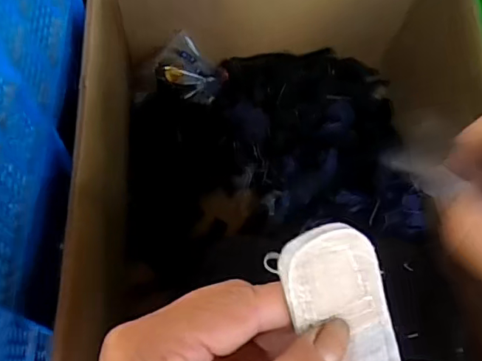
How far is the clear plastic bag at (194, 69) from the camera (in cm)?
86.7
